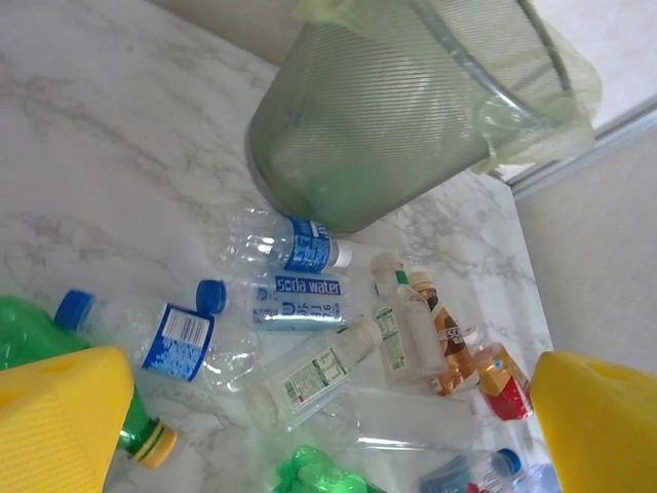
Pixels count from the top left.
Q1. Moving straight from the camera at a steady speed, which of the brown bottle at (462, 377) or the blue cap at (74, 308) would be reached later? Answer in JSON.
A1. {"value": "the brown bottle"}

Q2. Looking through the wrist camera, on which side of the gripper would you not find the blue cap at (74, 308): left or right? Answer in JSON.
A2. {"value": "right"}

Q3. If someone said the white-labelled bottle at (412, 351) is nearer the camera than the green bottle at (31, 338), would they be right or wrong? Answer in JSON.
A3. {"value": "wrong"}

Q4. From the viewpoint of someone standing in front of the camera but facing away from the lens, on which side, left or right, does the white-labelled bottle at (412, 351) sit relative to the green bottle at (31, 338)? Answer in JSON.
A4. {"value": "right"}

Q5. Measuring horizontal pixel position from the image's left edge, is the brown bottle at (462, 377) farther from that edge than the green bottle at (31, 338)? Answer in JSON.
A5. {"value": "yes"}

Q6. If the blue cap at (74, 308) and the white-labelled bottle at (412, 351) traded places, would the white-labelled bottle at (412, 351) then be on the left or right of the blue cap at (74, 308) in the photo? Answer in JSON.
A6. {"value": "left"}

